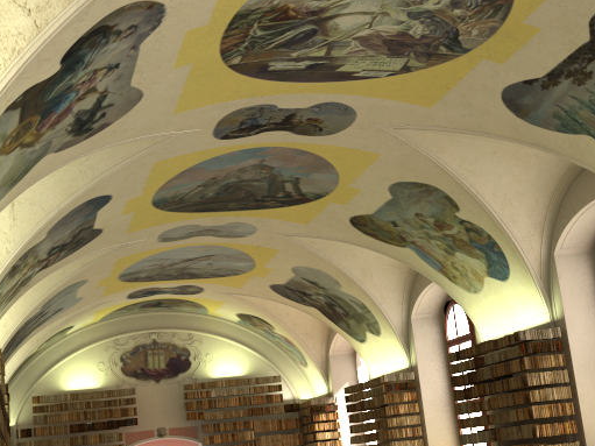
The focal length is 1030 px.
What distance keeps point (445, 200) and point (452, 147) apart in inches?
80.5

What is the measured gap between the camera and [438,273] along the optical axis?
23.4 metres

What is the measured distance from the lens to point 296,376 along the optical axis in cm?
3669

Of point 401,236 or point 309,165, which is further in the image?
point 401,236

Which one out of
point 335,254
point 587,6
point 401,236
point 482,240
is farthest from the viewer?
point 335,254

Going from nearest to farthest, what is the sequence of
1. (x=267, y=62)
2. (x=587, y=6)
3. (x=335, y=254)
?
1. (x=587, y=6)
2. (x=267, y=62)
3. (x=335, y=254)

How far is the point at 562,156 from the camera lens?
55.1 feet

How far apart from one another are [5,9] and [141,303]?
24758 millimetres

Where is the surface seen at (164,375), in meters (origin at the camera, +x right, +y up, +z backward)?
(-4.60, -5.28, -35.54)

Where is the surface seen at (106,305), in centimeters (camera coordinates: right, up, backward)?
(-605, -262, -3246)

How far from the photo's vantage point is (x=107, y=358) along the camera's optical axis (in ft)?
115

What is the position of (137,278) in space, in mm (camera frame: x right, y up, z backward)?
(-4570, -1602, -29401)

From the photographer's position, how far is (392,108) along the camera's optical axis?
17076 mm

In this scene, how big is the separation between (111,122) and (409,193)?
7859 millimetres

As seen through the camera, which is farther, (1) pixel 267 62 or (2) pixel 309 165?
(2) pixel 309 165

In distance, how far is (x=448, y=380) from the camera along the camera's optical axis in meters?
27.5

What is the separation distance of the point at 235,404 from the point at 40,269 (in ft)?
50.6

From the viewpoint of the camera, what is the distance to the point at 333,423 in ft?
113

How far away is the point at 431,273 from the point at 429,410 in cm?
515

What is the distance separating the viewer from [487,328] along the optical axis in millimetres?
22987

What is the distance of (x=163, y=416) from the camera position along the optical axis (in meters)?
35.2

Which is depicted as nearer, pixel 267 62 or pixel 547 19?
pixel 547 19

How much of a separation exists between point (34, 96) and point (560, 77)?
763 centimetres
